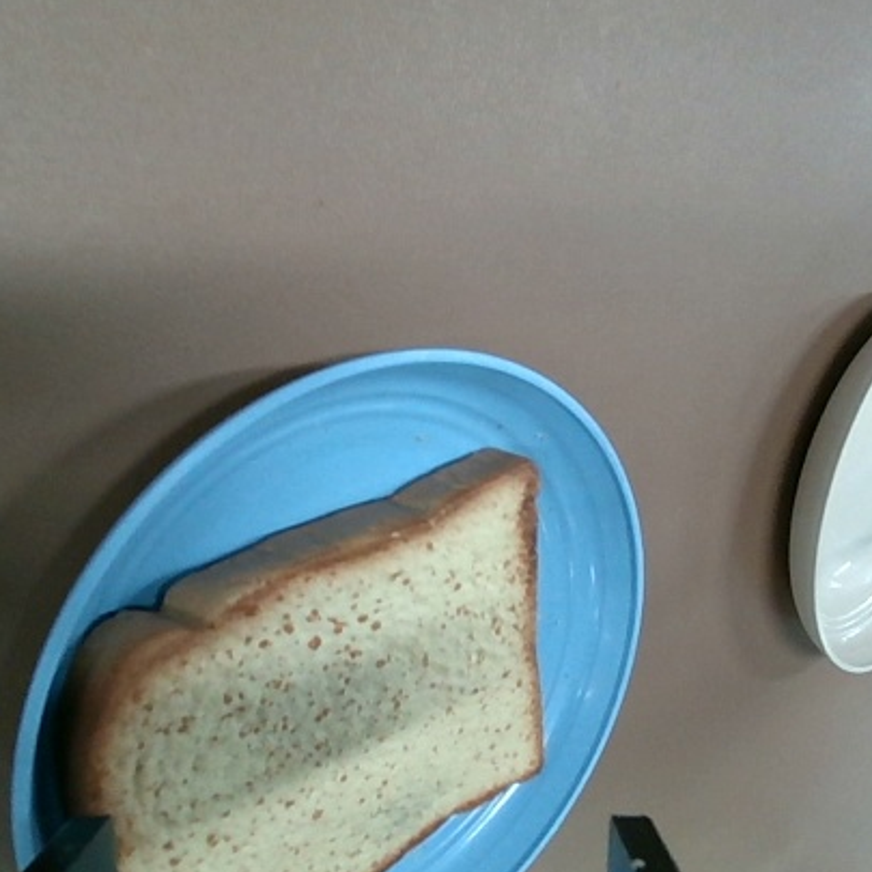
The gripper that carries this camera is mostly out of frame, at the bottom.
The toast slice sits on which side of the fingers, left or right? left
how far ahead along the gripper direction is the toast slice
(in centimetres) 5.3
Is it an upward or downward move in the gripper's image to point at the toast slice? up
